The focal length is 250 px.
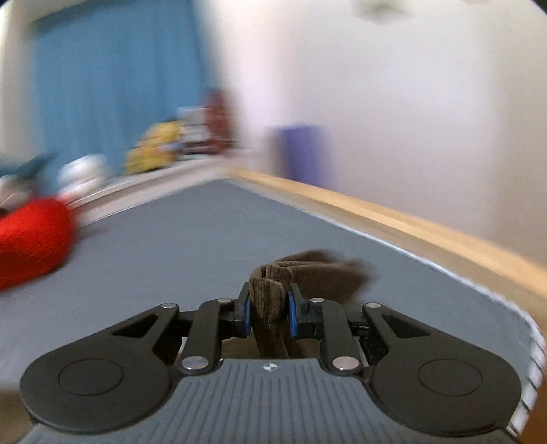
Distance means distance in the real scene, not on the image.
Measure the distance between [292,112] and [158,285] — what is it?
1.080 meters

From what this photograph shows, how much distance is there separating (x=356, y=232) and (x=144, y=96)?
1.806 meters

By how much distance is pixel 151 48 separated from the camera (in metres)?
1.427

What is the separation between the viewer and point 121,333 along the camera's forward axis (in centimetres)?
7.0

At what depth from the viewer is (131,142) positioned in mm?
1594

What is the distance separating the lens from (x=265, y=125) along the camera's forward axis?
1.385 meters

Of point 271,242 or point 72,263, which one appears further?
point 72,263

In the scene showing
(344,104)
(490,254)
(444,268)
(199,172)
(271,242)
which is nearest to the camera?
(490,254)

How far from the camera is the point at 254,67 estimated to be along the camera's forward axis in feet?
4.032

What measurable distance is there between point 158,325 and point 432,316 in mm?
353

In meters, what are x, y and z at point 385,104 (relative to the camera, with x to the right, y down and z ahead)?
(0.395, -0.444, 0.748)

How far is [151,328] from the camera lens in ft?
0.237

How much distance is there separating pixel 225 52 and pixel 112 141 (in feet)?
3.441

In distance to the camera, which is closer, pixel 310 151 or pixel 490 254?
pixel 490 254

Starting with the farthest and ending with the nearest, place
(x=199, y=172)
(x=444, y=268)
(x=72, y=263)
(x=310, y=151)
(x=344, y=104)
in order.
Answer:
1. (x=199, y=172)
2. (x=310, y=151)
3. (x=344, y=104)
4. (x=72, y=263)
5. (x=444, y=268)

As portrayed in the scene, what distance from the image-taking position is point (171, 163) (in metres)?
1.308

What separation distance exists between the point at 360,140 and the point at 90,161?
136.6cm

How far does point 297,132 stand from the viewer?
1.072 metres

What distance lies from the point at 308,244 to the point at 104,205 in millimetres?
1109

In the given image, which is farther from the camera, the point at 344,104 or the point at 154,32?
the point at 154,32

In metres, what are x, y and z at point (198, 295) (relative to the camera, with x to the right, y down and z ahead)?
(-0.137, 0.119, 0.454)

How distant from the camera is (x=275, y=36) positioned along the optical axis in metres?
1.068

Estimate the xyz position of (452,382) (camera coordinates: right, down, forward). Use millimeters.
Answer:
(43, 36, 42)
